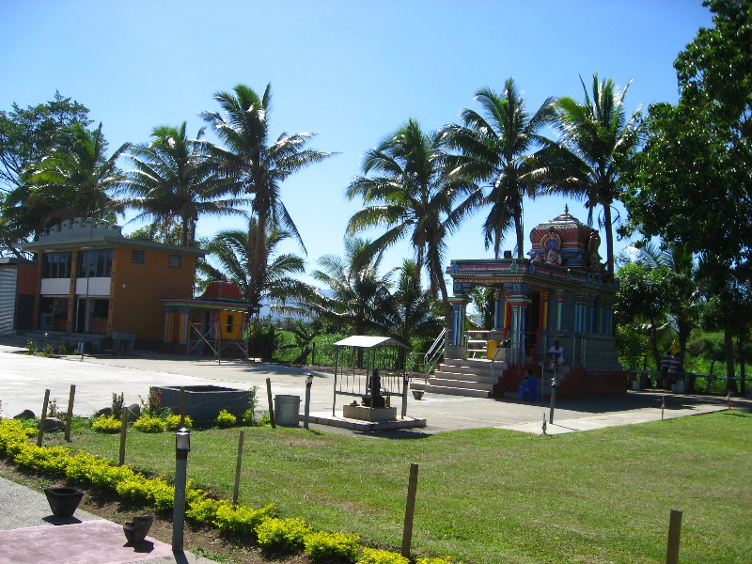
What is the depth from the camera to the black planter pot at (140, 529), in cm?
673.4
